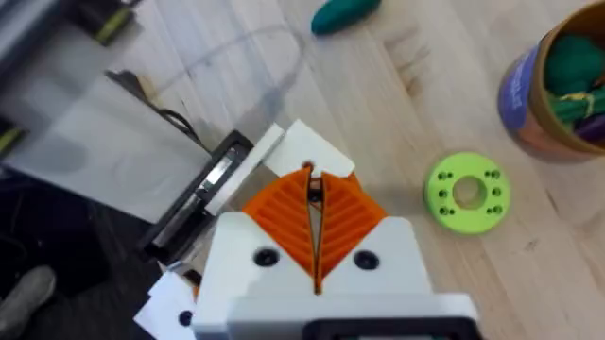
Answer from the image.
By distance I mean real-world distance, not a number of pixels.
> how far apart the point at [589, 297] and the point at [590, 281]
1.7 cm
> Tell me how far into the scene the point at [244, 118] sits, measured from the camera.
42.3 cm
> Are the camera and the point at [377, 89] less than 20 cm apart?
nope
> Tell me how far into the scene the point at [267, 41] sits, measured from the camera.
43.2 cm
